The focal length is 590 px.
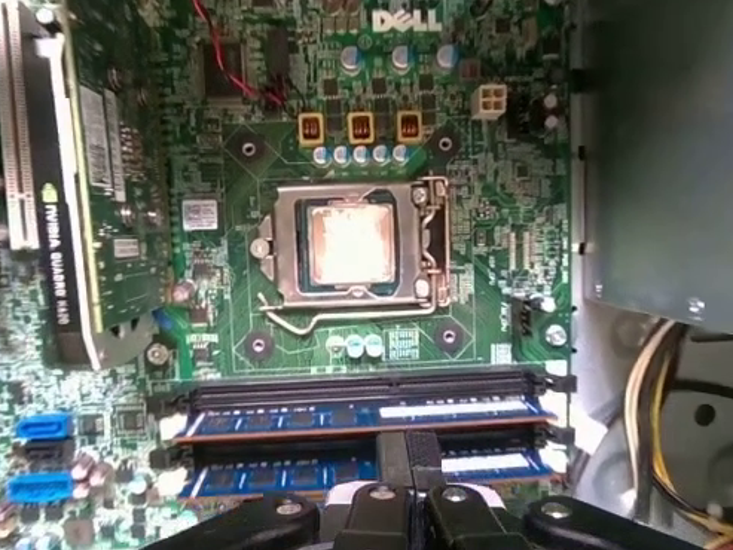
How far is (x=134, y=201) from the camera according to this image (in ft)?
0.60

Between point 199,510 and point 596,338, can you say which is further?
point 596,338

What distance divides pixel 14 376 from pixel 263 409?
9.8 cm

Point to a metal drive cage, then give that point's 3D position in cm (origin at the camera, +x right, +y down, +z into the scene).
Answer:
[715, 125], at (9.4, -4.0, 16.0)

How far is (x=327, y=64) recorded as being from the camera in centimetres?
22.3

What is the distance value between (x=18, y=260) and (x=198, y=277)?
6.7 cm

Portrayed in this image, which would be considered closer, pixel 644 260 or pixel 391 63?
pixel 644 260

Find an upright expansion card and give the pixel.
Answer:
(54, 170)

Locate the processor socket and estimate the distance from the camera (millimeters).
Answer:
(351, 248), 223 millimeters

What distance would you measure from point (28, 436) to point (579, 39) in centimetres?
26.4

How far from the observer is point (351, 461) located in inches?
8.58

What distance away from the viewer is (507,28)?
226 millimetres

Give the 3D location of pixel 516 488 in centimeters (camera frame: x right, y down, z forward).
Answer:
(6.0, 8.5, 23.3)

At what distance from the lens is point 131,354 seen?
0.18m

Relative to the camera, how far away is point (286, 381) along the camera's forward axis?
227mm

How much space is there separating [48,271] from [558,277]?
0.18m

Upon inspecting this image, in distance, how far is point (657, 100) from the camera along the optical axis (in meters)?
0.19

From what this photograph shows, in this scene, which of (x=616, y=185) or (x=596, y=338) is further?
(x=596, y=338)

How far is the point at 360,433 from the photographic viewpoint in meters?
0.21

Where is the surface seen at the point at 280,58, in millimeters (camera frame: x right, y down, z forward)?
(-32, -80, 221)
